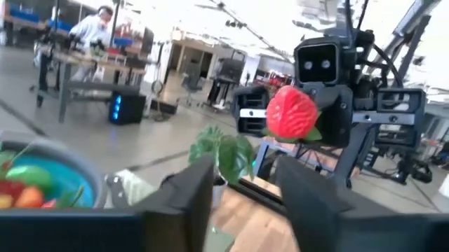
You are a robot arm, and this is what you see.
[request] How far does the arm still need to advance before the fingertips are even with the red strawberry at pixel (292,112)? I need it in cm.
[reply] Roughly 4.0 cm ahead of the tips.
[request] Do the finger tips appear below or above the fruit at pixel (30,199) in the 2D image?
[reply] In the 2D image, the finger tips are above the fruit at pixel (30,199).
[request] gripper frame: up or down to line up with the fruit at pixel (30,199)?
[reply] To aim directly at the fruit at pixel (30,199), the end effector must shift, in its own frame, down.
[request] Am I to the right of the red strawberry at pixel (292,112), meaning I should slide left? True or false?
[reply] False.
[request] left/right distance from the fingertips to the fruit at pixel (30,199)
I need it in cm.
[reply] Something like 19.1 cm to the left.
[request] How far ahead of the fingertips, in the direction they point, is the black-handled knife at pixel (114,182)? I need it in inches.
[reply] About 8.3 in, forward only.
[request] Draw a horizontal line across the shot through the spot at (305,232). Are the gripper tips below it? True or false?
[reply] False.
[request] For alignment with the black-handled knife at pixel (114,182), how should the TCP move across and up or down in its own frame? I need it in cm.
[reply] Go 18.7 cm to the left and 14.8 cm down.
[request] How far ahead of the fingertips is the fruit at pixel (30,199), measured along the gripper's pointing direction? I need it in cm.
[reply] Approx. 7.5 cm.
